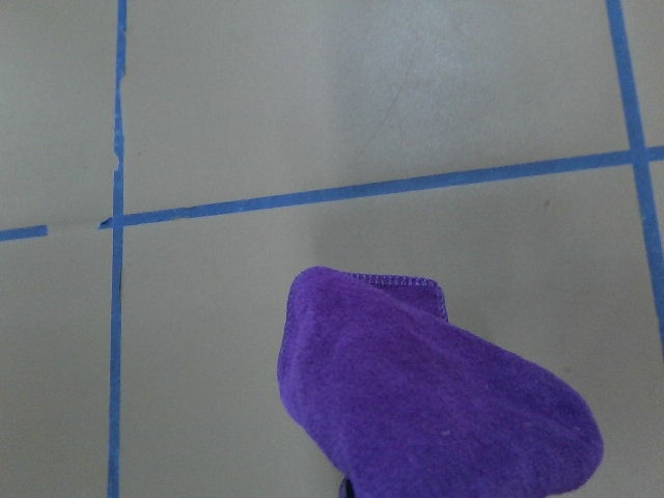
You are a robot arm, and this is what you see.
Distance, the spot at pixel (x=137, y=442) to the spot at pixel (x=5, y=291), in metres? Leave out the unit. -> 0.186
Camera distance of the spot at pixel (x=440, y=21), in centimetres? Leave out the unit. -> 37.1
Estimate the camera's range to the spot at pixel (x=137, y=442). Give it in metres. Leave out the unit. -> 0.379
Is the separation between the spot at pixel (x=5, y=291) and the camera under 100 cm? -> yes
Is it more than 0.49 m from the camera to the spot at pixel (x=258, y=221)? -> no
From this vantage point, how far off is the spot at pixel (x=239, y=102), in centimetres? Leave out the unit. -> 40.0
